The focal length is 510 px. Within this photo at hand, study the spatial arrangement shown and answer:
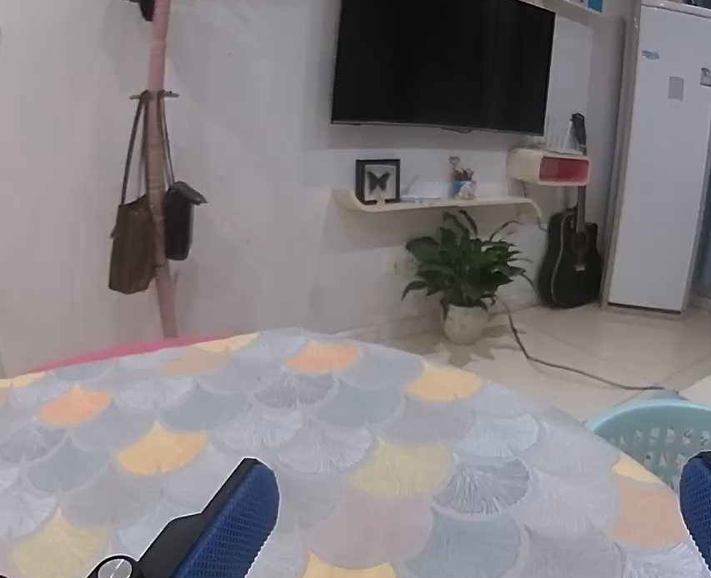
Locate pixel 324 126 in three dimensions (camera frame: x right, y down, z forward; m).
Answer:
(-0.131, -0.590, 1.826)

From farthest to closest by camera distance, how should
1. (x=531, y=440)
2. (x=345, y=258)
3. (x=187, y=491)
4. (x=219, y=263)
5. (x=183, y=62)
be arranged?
1. (x=345, y=258)
2. (x=219, y=263)
3. (x=183, y=62)
4. (x=531, y=440)
5. (x=187, y=491)

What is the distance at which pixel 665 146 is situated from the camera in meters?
2.182

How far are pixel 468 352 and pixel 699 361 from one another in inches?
42.23

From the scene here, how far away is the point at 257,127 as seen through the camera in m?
1.718

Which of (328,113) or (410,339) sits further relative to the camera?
(410,339)

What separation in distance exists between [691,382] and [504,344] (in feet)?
2.705

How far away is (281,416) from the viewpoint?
1.056 ft

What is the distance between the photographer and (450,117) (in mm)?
1989

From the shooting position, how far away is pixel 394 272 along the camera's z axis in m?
2.137

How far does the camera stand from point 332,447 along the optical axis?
0.292 m

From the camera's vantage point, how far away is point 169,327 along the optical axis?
1.551 metres

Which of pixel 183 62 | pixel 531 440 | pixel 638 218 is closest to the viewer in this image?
pixel 531 440

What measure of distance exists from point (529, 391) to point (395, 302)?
69.3cm

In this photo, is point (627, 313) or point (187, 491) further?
point (627, 313)

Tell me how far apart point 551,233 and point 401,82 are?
3.917 feet

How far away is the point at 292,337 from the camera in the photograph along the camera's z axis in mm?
423

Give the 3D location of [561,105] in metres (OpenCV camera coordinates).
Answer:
(0.990, -0.945, 2.325)

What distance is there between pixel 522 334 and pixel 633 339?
22.10 inches

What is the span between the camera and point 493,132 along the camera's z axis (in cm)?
219.4

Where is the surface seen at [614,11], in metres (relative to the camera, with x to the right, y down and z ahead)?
(1.339, -1.601, 2.308)

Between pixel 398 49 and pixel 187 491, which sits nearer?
pixel 187 491

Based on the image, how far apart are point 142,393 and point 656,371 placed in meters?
2.074
